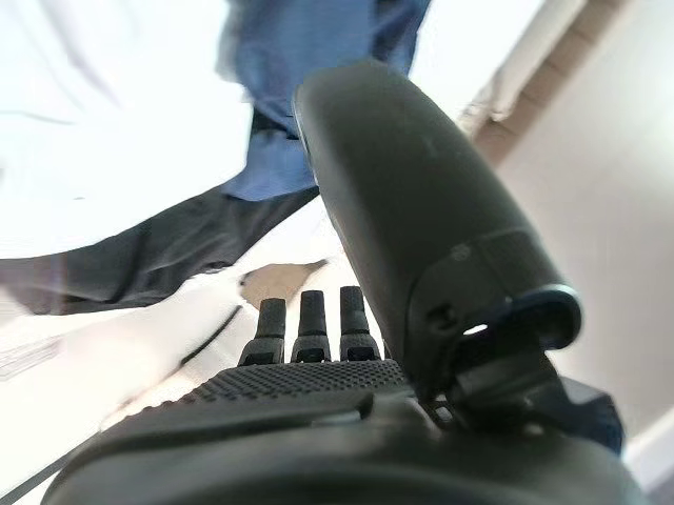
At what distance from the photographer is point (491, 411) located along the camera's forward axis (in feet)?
0.171

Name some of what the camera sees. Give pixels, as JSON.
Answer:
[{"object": "blue garment", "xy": [306, 53]}]

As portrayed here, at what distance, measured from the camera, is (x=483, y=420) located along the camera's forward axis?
0.173 ft
